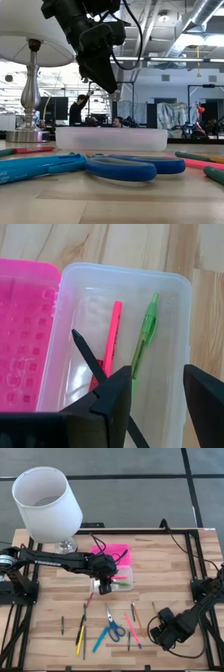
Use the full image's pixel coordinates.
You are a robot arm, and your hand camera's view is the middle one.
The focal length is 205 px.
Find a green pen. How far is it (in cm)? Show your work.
Pixel: (144, 340)
Edges: (132, 386), (157, 294)
Size in the image = √((157 − 132)² + (386 − 294)²) = 95 px
Physical size ≈ 10.6 cm
Distance from the camera = focal length × physical size ÷ size in the image = 205 × 10.6 ÷ 95 = 22.9 cm
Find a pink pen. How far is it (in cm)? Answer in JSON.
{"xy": [112, 334], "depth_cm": 21.9}
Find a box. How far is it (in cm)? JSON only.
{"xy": [125, 344], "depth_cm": 22.5}
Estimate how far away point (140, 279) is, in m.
0.22
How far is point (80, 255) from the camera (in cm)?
25.2
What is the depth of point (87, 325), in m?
0.23
